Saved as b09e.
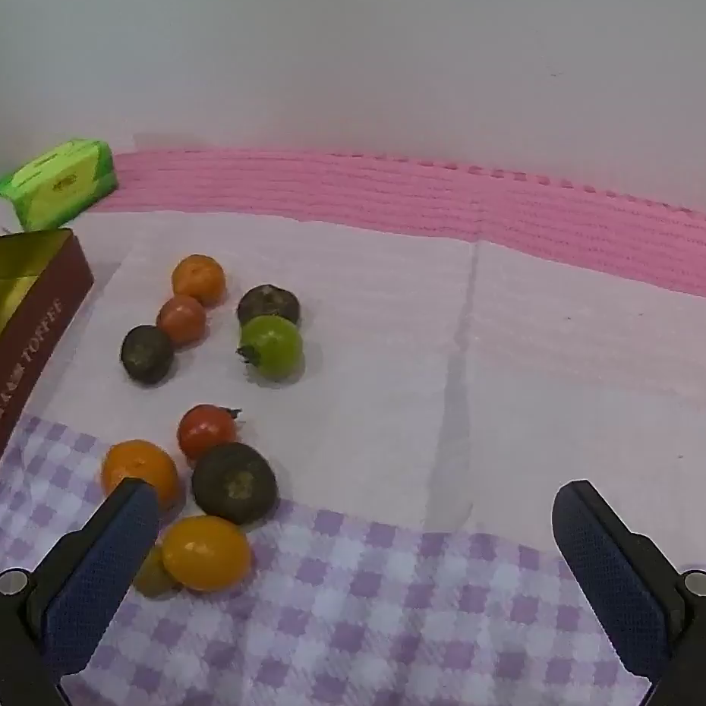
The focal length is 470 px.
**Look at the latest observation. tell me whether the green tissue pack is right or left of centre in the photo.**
left

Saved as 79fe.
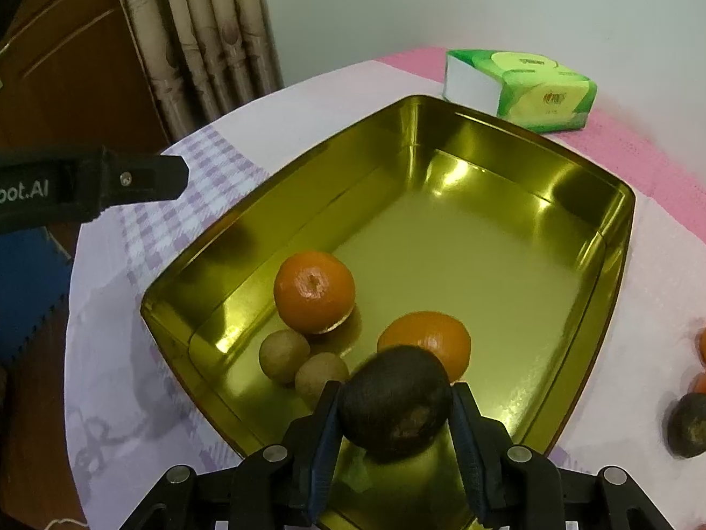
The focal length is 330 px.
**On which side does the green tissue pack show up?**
right

